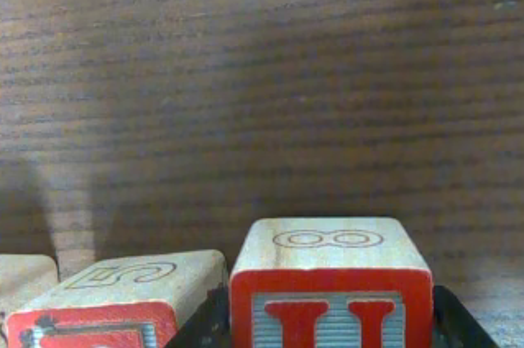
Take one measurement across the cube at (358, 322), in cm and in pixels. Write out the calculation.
Actual span ≈ 2.9 cm
Opposite edges: (232, 322), (431, 322)
Apparent span = 431 - 232 = 199 px
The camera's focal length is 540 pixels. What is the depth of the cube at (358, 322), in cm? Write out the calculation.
Depth = focal length × actual span / apparent span = 540 × 2.9 / 199 = 7.9 cm
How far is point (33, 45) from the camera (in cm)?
11.6
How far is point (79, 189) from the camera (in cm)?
11.7
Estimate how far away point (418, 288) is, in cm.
7.8
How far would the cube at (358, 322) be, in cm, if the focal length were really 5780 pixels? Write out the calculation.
Depth = focal length × actual span / apparent span = 5780 × 2.9 / 199 = 84.2 cm
